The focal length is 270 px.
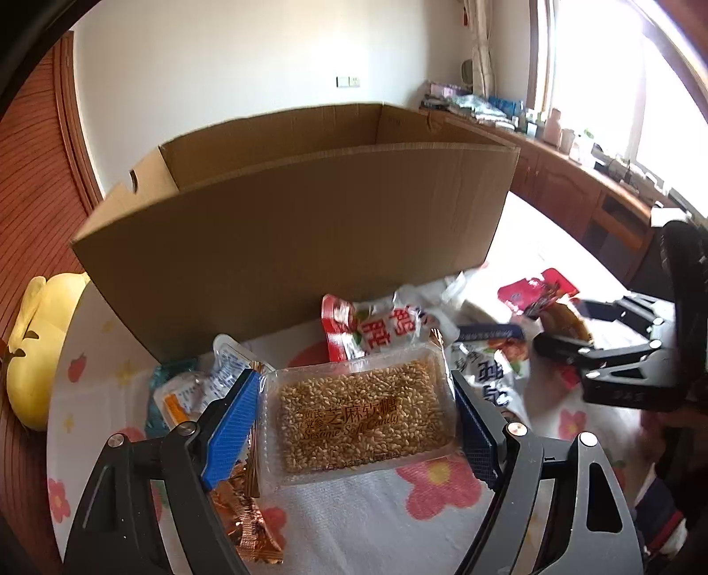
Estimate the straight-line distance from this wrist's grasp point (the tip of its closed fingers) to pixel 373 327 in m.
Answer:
0.05

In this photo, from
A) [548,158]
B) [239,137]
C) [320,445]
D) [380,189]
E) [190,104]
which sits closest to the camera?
[320,445]

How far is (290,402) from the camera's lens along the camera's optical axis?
0.320 ft

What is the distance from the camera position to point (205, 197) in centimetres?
9.3

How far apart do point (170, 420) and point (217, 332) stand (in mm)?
66

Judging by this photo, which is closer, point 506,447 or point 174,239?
point 506,447

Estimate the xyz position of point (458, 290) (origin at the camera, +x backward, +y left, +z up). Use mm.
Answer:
(-217, -89, 8)

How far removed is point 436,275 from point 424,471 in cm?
14.6

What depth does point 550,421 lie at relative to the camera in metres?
0.13

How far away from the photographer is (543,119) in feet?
3.35

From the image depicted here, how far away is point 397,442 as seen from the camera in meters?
0.08

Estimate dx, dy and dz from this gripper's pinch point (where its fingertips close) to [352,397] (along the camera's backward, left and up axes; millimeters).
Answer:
(34, 0, -2)

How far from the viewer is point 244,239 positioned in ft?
0.38

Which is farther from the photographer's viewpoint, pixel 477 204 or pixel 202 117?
pixel 202 117

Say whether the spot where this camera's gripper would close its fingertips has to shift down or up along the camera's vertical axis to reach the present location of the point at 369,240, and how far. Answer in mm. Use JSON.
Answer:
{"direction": "up", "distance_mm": 67}

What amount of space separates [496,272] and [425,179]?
0.15m

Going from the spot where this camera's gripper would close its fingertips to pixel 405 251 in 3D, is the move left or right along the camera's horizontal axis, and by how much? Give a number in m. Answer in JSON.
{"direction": "right", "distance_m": 0.034}

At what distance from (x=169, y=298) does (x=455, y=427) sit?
143 mm

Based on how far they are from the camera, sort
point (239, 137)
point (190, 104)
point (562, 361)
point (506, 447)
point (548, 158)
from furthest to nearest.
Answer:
point (190, 104) → point (548, 158) → point (239, 137) → point (562, 361) → point (506, 447)

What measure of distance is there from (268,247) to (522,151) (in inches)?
56.71

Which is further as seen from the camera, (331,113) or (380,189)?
(331,113)

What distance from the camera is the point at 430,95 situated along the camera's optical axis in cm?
147.6

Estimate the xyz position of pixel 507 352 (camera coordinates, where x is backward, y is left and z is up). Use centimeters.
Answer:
(-15.9, -10.4, -3.5)

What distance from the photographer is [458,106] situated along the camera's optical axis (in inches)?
49.32

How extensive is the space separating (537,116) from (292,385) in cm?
182.0

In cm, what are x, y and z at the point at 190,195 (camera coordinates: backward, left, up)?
(-8.9, 6.5, 4.2)

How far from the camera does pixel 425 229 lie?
0.527 feet
